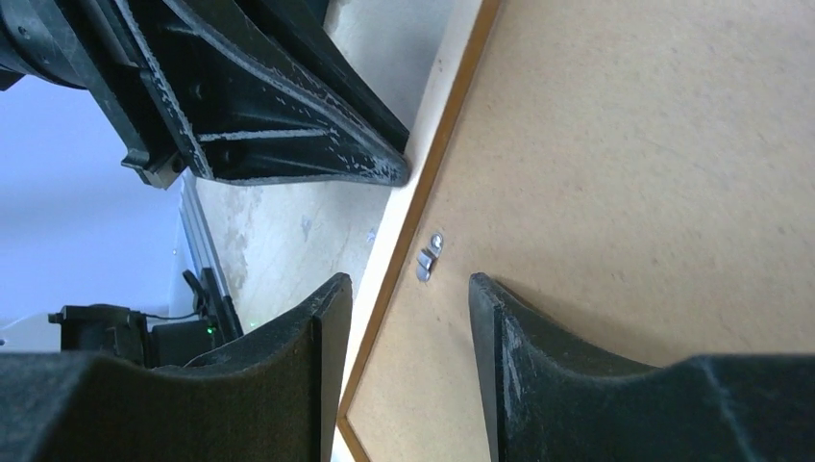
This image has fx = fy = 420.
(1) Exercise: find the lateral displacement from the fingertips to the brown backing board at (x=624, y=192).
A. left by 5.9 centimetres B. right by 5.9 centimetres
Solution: B. right by 5.9 centimetres
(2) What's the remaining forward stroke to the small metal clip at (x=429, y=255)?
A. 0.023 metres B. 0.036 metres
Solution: A. 0.023 metres
